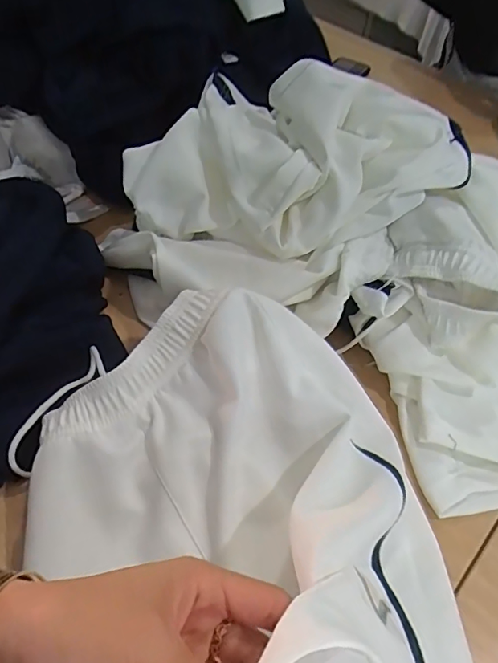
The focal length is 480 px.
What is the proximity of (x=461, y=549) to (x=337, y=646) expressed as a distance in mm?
264

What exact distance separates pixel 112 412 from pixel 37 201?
26.4cm

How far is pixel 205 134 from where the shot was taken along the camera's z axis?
504 millimetres

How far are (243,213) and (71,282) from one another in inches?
7.70

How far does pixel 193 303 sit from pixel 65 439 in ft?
0.500

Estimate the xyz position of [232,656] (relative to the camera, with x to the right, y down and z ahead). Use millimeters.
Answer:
(-7, 143, 213)

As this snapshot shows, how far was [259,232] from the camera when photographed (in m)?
0.487

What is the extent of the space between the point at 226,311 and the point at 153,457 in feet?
0.442

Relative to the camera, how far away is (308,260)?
50.2 centimetres

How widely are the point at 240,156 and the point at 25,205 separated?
9.01 inches

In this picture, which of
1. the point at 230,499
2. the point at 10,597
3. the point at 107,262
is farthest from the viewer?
the point at 107,262

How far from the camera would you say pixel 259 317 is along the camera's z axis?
42.7 cm

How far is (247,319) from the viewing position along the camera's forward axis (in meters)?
0.423

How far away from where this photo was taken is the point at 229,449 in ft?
1.286

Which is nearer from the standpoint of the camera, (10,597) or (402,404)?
(10,597)

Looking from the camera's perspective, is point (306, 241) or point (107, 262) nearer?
point (306, 241)

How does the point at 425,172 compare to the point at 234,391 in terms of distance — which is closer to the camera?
the point at 234,391

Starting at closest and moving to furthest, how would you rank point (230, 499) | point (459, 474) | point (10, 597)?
point (10, 597) < point (230, 499) < point (459, 474)

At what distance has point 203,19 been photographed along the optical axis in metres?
0.563

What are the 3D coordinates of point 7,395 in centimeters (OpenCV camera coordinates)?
(-22.2, 5.9, 44.5)

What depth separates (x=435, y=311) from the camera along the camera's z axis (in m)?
0.464

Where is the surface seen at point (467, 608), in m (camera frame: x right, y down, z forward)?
(0.172, 0.219, 0.382)

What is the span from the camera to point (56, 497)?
0.366 m
